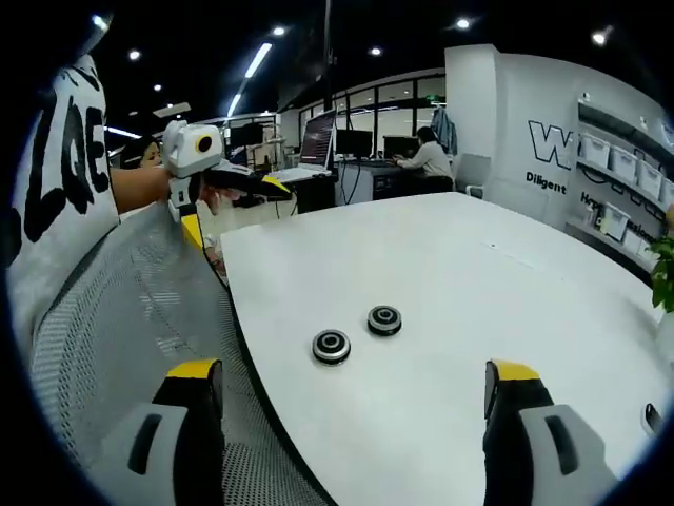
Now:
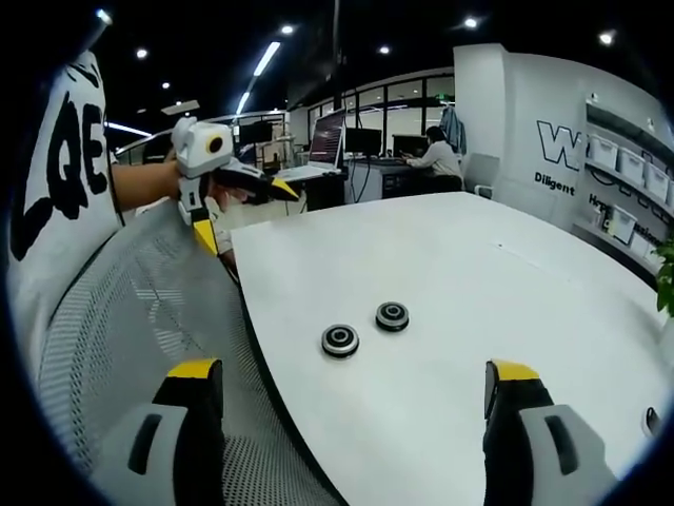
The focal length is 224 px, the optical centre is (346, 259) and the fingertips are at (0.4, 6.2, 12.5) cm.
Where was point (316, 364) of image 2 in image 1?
[307, 369]
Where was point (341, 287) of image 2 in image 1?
[332, 290]
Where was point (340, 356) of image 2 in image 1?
[332, 362]
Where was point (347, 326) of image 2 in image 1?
[337, 331]
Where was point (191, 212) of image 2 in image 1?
[179, 208]
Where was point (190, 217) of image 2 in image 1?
[178, 213]
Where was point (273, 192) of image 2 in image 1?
[264, 190]
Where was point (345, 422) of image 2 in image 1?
[339, 428]
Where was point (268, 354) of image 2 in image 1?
[257, 361]
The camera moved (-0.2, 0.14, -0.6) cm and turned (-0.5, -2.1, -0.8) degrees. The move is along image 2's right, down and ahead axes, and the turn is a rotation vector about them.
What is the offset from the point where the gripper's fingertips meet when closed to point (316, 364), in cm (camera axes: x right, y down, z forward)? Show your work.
Same point in image 1: (307, 369)
Lens distortion: small
Corrected for the turn = (307, 369) rotated by (0.5, 2.1, 0.8) degrees = (314, 365)
Shift in x = 314 - 316 = -2 px, too small to triangulate
Depth: about 23.1 cm
Right of the camera: about -3.4 cm
Down from the camera: about 11.8 cm
From the fingertips = (right, down, depth) - fingertips = (-3.4, 11.8, 23.1) - (0.4, 6.2, 12.5) = (-3.8, 5.6, 10.6) cm
Would closing now pinch that exact spot? no
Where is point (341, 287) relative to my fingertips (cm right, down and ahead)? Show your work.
Same point in image 1: (332, 290)
Lens distortion: small
Corrected for the turn = (332, 290) rotated by (0.5, 2.1, 0.8) degrees = (340, 288)
Shift in x = 340 - 341 = -1 px, too small to triangulate
Depth: about 36.0 cm
Right of the camera = (x - centre x) * depth / focal length = (341 - 346) * 36.0 / 224 = -0.8 cm
Down from the camera = (y - centre y) * depth / focal length = (287 - 259) * 36.0 / 224 = 4.5 cm
From the fingertips = (right, down, depth) - fingertips = (-0.8, 4.5, 36.0) - (0.4, 6.2, 12.5) = (-1.2, -1.7, 23.5) cm
Would closing now pinch that exact spot? no
